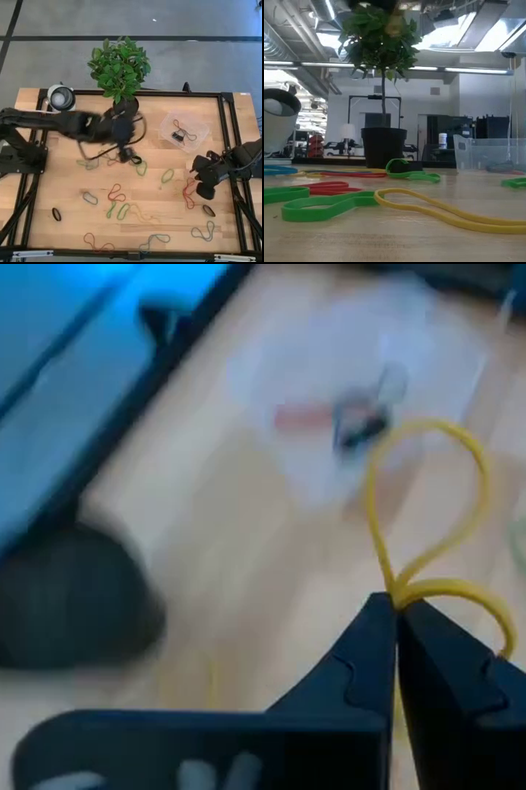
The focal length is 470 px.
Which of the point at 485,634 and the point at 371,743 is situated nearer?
the point at 371,743

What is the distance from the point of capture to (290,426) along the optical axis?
1.558 feet

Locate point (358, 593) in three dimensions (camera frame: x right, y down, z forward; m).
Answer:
(0.080, 0.055, 0.385)

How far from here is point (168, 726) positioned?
3.6 cm

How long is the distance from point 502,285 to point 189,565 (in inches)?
17.58

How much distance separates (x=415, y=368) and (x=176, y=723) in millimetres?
502

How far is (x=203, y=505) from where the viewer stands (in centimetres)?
45.7

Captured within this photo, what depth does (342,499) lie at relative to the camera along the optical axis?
16.79 inches

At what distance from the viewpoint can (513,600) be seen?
0.352 metres

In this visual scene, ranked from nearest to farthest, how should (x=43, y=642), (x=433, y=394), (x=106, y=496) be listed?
(x=43, y=642)
(x=433, y=394)
(x=106, y=496)

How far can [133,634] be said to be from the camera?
33.3 cm

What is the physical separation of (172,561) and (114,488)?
0.106 metres

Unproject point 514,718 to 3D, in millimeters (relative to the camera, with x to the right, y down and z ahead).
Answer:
(29, 23, 51)

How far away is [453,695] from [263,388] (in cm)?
47.7

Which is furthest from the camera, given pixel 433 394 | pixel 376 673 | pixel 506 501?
pixel 433 394

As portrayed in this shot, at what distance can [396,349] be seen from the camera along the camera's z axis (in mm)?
491

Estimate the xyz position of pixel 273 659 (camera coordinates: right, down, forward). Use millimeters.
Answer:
(10, 105, 378)

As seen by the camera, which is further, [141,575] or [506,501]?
[506,501]

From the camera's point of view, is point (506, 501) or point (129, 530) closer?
point (506, 501)

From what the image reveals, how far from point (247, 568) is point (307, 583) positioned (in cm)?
5.5

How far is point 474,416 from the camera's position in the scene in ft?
1.428

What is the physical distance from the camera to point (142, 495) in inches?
18.79

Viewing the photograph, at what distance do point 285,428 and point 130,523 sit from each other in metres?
0.174
